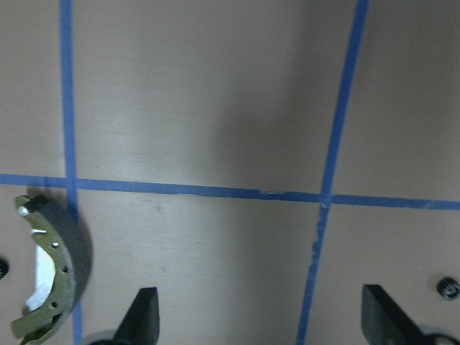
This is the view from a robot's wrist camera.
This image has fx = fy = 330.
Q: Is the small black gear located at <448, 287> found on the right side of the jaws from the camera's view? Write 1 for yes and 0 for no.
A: 1
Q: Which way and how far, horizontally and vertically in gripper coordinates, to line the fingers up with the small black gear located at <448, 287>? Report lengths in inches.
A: right 8 inches and down 3 inches
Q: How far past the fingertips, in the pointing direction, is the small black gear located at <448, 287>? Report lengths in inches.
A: 7 inches
